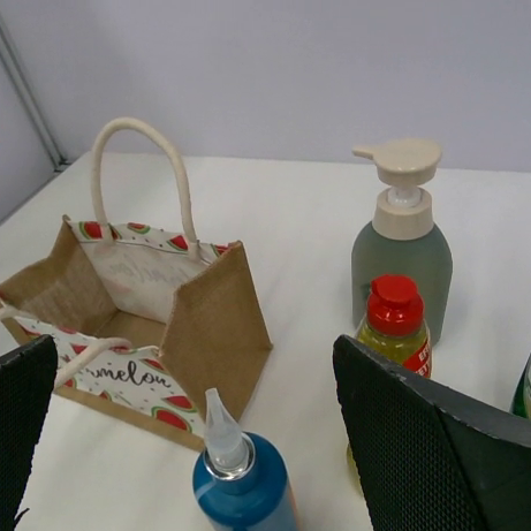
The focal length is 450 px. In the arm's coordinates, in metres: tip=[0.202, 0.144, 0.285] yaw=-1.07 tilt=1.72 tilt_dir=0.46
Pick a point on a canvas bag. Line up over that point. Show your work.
Canvas bag: at (133, 287)
Going straight down, the gripper lands at: (255, 516)
Offset right in the image: about -0.125 m
Offset up in the image: about 0.290 m
Image right, in the arm's axes = (cos(yaw), sin(yaw)) = (cos(-1.07), sin(-1.07)) = (0.480, -0.877)
Image up, in the arm's axes = (-sin(yaw), cos(yaw)) = (0.877, 0.480)
Move = offset right * image right + offset up * image up = -0.125 * (0.480, -0.877) + 0.290 * (0.877, 0.480) = (0.194, 0.249) m
New position = tip + move = (0.202, 0.144) + (0.194, 0.249) = (0.396, 0.393) m
Length of the move = sqrt(0.194^2 + 0.249^2) = 0.316 m
Lined up before the move (within 0.02 m)? 0.316 >= 0.02, so no
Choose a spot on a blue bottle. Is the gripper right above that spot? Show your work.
Blue bottle: at (243, 494)
Going straight down, the gripper lands at: (255, 516)
Offset right in the image: about -0.005 m
Offset up in the image: about 0.008 m
Image right, in the arm's axes = (cos(yaw), sin(yaw)) = (cos(-1.07), sin(-1.07)) = (0.480, -0.877)
Image up, in the arm's axes = (-sin(yaw), cos(yaw)) = (0.877, 0.480)
Move = offset right * image right + offset up * image up = -0.005 * (0.480, -0.877) + 0.008 * (0.877, 0.480) = (0.005, 0.008) m
New position = tip + move = (0.202, 0.144) + (0.005, 0.008) = (0.207, 0.152) m
Length of the move = sqrt(0.005^2 + 0.008^2) = 0.009 m
Lined up (within 0.02 m)? 0.009 < 0.02, so yes
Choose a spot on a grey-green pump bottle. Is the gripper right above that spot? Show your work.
Grey-green pump bottle: at (402, 242)
Going straight down, the gripper lands at: (255, 516)
Offset right in the image: about 0.139 m
Offset up in the image: about 0.194 m
Image right, in the arm's axes = (cos(yaw), sin(yaw)) = (cos(-1.07), sin(-1.07)) = (0.480, -0.877)
Image up, in the arm's axes = (-sin(yaw), cos(yaw)) = (0.877, 0.480)
Move = offset right * image right + offset up * image up = 0.139 * (0.480, -0.877) + 0.194 * (0.877, 0.480) = (0.237, -0.029) m
New position = tip + move = (0.202, 0.144) + (0.237, -0.029) = (0.439, 0.115) m
Length of the move = sqrt(0.237^2 + (-0.029)^2) = 0.239 m
Lined up (within 0.02 m)? 0.239 >= 0.02, so no
